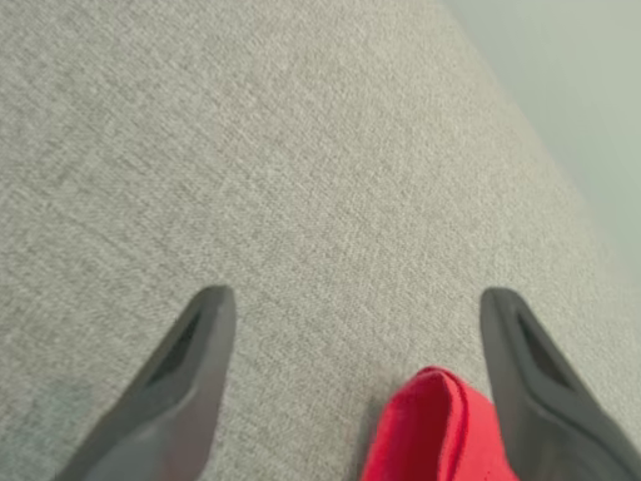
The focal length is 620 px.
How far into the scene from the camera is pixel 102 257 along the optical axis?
0.13 meters

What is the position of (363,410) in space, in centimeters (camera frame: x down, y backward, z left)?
(4.8, -17.0, -1.2)

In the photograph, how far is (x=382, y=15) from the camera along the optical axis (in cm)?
27.4

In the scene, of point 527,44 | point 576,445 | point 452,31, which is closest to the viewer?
point 576,445

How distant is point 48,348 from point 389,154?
142 millimetres

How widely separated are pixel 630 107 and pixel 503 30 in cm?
17.4

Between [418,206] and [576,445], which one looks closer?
[576,445]

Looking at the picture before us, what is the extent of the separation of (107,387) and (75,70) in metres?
0.07

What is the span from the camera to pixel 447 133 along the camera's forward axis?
0.892ft

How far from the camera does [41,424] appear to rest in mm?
115

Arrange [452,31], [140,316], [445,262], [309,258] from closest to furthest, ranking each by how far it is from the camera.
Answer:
[140,316] < [309,258] < [445,262] < [452,31]

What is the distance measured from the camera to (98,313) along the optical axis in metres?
0.13

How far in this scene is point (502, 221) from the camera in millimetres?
279

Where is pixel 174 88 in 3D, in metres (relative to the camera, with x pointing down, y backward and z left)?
(-0.039, -0.162, 0.038)

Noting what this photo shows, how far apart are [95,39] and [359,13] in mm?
134

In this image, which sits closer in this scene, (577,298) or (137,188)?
(137,188)

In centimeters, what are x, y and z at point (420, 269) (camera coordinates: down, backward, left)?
(1.1, -21.1, -3.4)

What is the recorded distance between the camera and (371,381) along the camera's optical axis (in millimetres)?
175

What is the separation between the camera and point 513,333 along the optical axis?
9.1 cm

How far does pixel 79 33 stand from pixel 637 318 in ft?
1.25

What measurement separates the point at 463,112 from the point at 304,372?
186mm

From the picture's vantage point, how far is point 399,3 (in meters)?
0.30

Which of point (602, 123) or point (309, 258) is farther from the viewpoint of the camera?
point (602, 123)
